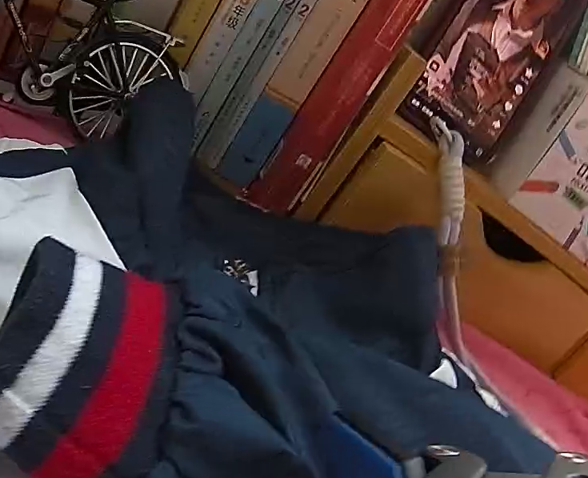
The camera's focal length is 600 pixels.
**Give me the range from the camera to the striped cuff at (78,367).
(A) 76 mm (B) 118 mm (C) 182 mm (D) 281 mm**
(B) 118 mm

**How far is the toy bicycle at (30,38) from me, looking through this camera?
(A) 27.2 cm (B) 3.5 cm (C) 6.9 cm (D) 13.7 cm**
(A) 27.2 cm

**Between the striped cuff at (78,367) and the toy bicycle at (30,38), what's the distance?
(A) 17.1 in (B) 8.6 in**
(B) 8.6 in

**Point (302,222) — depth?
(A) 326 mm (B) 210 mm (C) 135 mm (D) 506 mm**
(A) 326 mm

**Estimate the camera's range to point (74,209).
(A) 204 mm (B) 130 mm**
(A) 204 mm

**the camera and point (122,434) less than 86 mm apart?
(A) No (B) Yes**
(A) No

